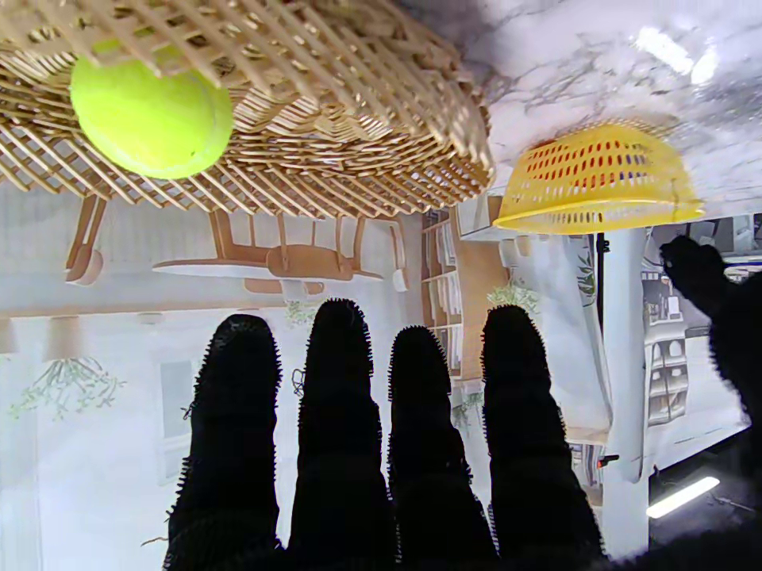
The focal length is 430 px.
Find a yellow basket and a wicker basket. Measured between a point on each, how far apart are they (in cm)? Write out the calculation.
Yellow basket: pixel (600, 181), depth ≈ 33.5 cm
Wicker basket: pixel (356, 143), depth ≈ 34.5 cm
Offset across the image ≈ 19.3 cm
Depth offset = 34.5 − 33.5 = 1.0 cm
Total distance = √(offset across the image² + depth offset²) = √(19.3² + 1.0²) = 19.3 cm
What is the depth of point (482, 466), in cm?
105.0
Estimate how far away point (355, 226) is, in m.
0.836
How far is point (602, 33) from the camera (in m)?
0.229
